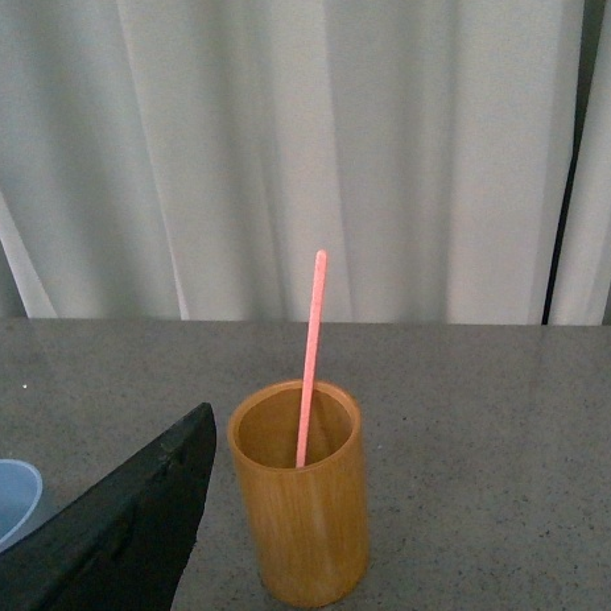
Which way is the cup near (x=305, y=512) from the fingertips, left or right, and how far? 5.0 cm to the left
Give the vertical distance between the gripper's pointing direction and the cup near (x=305, y=512) in the hand-mounted camera view. 18.5 cm down
